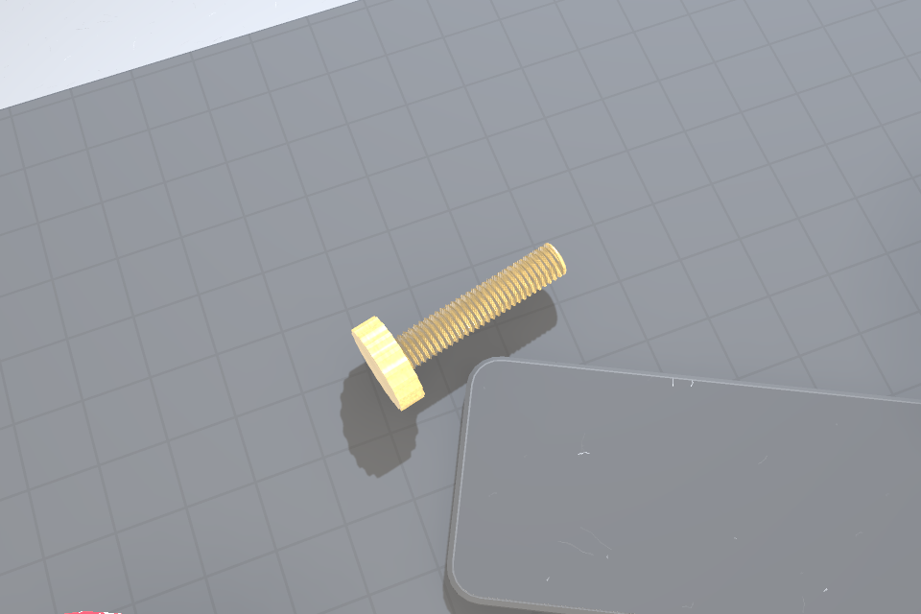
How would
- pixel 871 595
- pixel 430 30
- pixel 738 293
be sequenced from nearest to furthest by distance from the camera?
1. pixel 871 595
2. pixel 738 293
3. pixel 430 30

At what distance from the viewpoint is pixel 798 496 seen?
296mm

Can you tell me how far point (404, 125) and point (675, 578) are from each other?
173mm

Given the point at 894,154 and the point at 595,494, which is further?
the point at 894,154

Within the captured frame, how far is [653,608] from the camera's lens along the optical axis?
0.28 meters

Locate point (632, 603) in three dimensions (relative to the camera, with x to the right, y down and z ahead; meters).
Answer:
(0.049, 0.084, 0.285)

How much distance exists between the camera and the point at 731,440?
30.1cm

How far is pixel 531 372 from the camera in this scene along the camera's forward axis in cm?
30.8

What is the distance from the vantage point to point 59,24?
4.145 feet

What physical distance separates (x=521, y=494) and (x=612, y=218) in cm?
10.0

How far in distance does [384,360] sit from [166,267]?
0.294ft

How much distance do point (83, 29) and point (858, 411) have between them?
1189 millimetres

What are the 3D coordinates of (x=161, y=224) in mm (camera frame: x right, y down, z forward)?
(-100, -28, 334)

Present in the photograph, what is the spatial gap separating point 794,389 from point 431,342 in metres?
0.11

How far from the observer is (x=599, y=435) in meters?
0.30

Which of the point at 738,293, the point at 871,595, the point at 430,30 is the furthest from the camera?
the point at 430,30

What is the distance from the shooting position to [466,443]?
30.1cm

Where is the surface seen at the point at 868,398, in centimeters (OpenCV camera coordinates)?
(12.5, 2.8, 30.6)

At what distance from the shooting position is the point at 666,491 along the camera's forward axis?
0.30 metres

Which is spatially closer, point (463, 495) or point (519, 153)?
point (463, 495)

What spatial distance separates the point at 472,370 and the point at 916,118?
0.18 meters

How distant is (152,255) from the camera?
33.1 centimetres
